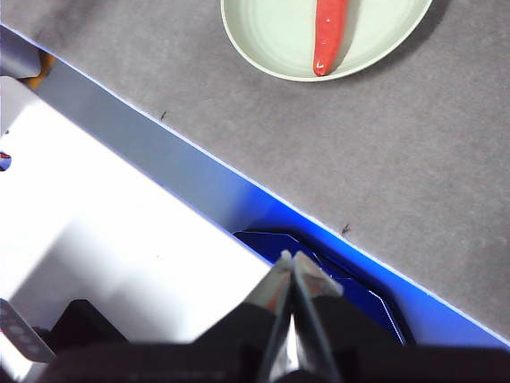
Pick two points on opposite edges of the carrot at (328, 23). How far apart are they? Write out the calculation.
Actual size ~ 2.4 cm
Opposite edges: (316, 23), (343, 25)
Apparent size = sqrt((343 - 316)**2 + (25 - 23)**2) = 27 px
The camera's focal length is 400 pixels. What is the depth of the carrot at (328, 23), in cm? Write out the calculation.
Distance from the camera = focal length * actual size / apparent size = 400 * 2.4 / 27 = 35.6 cm
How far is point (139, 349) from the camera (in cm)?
5.7
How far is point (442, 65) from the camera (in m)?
0.336
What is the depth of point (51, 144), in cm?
44.5
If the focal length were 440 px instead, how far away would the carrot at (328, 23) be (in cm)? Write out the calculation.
Distance from the camera = focal length * actual size / apparent size = 440 * 2.4 / 27 = 39.1 cm
